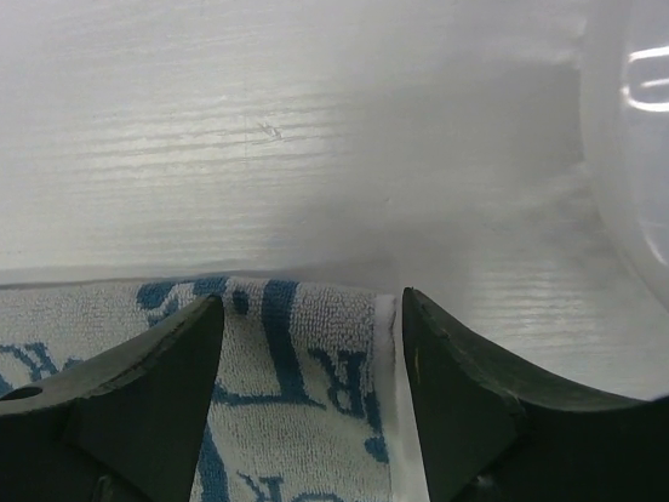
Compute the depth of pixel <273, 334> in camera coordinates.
0.153 m
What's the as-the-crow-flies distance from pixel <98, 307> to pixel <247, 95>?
0.088 m
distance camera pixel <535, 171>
0.148 m
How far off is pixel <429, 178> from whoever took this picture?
0.152 m
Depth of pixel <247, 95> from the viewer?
0.154 m
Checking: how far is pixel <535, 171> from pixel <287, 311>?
0.088 m
